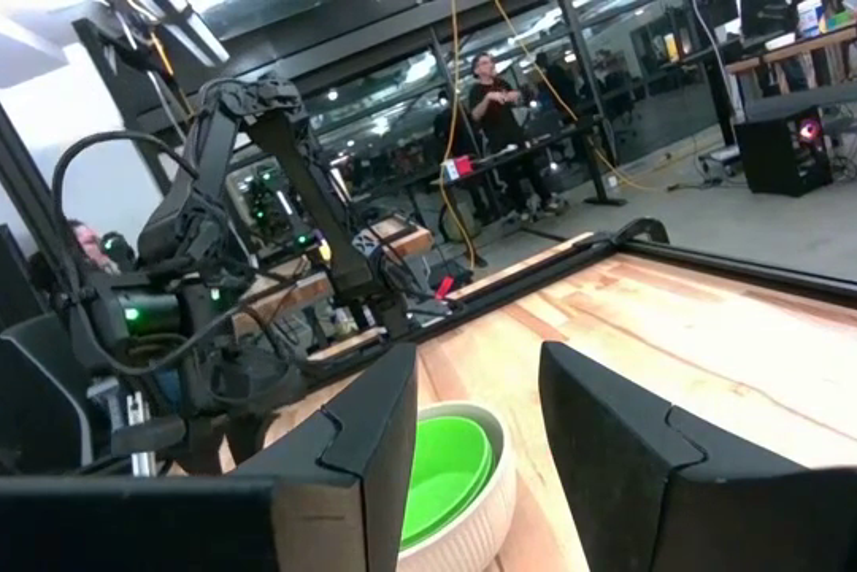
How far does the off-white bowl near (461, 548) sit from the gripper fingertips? 224 mm
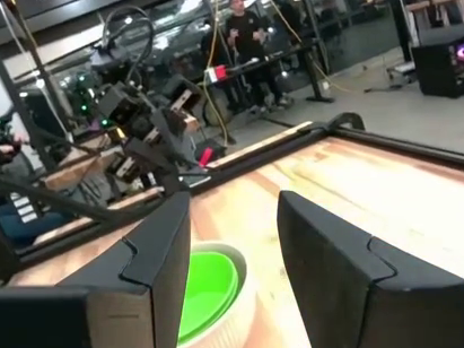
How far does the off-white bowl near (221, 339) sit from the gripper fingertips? 226 mm
